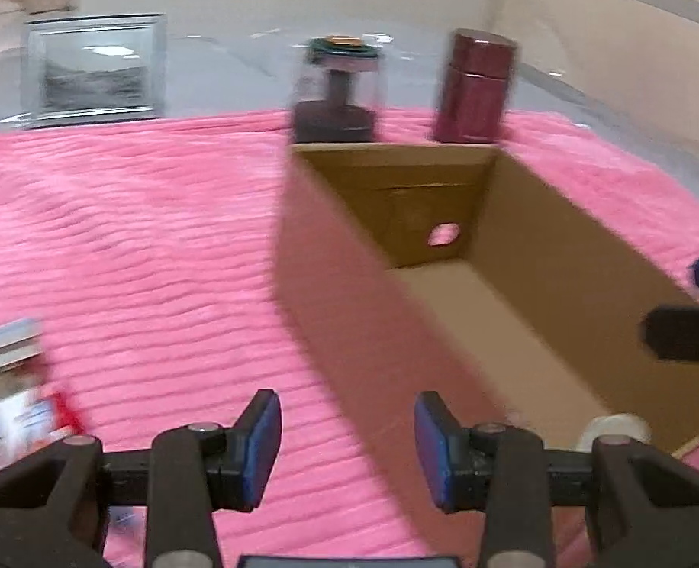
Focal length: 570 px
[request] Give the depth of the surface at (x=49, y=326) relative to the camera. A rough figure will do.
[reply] Roughly 42 centimetres.
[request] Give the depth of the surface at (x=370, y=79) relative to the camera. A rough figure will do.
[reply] Roughly 73 centimetres.
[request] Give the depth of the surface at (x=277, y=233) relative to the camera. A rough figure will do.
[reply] Roughly 46 centimetres.
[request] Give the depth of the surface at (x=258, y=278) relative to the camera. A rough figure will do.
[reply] Roughly 52 centimetres.
